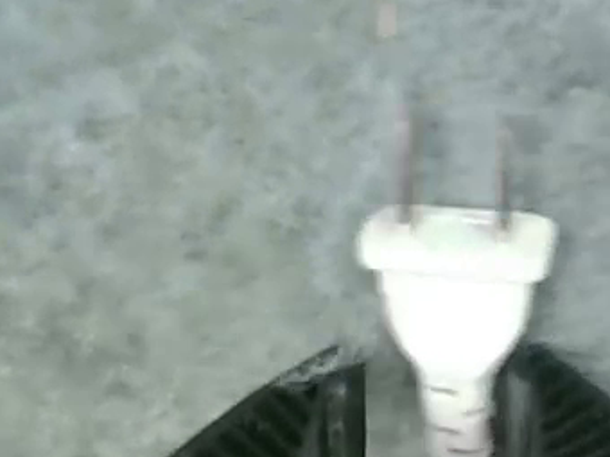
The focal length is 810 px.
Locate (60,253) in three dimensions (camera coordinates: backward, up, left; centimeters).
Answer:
(-13.2, -0.4, 3.7)

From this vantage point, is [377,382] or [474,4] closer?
[474,4]

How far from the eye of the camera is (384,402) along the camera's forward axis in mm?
128

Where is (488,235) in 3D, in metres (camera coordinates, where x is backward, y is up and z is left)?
(-0.102, -0.001, -0.023)

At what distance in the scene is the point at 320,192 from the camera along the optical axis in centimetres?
11.5

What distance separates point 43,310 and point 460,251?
0.072 meters

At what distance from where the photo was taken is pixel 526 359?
0.364 feet

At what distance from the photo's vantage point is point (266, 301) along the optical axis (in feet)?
0.412

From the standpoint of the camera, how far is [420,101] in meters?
0.105

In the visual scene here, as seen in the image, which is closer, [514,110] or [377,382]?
[514,110]

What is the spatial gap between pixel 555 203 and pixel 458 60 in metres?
0.024

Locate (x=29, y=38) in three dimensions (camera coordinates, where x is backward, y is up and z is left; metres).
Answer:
(-0.116, 0.026, 0.036)

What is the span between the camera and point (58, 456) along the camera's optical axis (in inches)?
6.01

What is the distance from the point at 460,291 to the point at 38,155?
0.065 metres

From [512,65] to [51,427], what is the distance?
0.102m

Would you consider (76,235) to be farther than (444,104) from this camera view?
Yes

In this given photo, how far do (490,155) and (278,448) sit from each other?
0.047 m

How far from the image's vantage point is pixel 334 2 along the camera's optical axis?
102 millimetres

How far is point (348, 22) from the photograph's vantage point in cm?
10.2

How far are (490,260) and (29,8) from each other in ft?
0.227

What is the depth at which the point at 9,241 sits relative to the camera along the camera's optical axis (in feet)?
0.437
